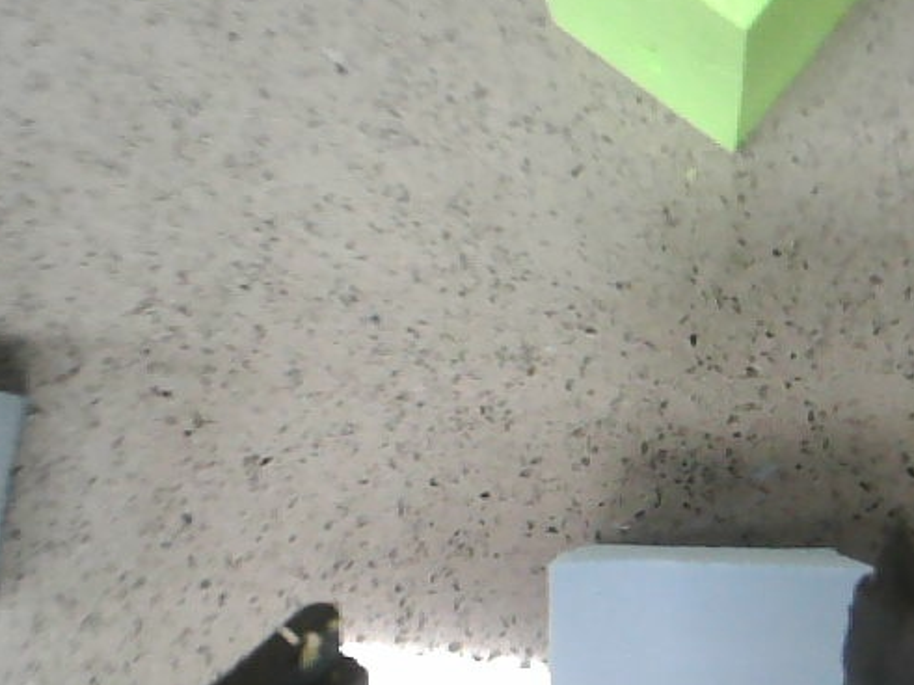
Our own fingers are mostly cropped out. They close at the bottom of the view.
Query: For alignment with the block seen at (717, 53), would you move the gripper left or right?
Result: right
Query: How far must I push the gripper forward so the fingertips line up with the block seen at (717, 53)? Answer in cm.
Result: 10.6
